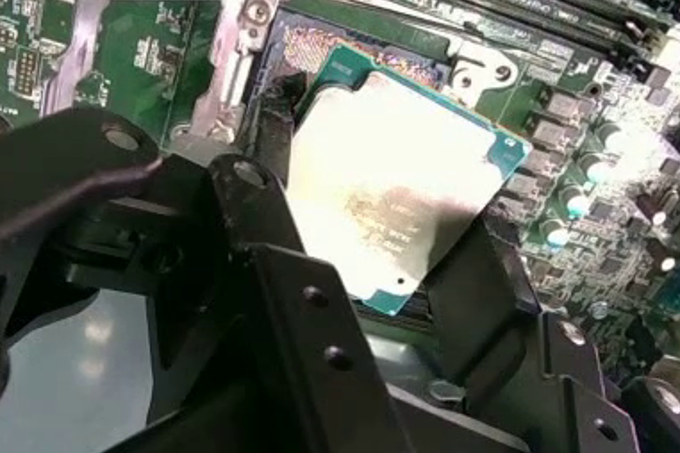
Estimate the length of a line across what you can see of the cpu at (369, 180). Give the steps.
Actual size: about 4.2 cm
Opposite edges: (293, 137), (462, 233)
Apparent size = sqrt((462 - 293)^2 + (233 - 137)^2) = 194 px
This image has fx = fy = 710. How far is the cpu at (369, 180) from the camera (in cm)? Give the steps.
Depth = focal length * actual size / apparent size = 710 * 4.2 / 194 = 15.4 cm
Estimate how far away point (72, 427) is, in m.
0.21
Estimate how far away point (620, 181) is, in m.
0.26
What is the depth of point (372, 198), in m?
0.15
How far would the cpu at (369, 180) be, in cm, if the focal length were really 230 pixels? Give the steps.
Depth = focal length * actual size / apparent size = 230 * 4.2 / 194 = 5.0 cm
